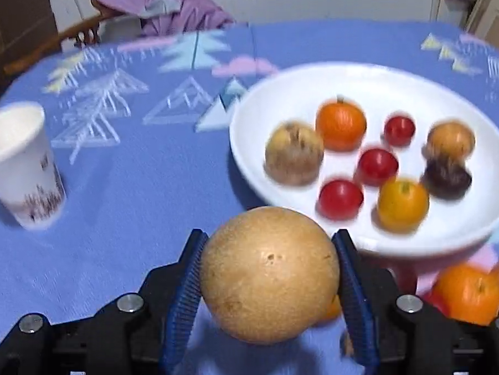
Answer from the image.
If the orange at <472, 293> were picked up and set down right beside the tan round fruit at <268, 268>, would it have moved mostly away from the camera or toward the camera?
Toward the camera.
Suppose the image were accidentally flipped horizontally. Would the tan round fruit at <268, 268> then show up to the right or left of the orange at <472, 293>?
Right.
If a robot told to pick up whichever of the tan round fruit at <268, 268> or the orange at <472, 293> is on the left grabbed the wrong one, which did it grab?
The orange.
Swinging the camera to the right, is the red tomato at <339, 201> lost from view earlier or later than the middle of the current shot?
Later.
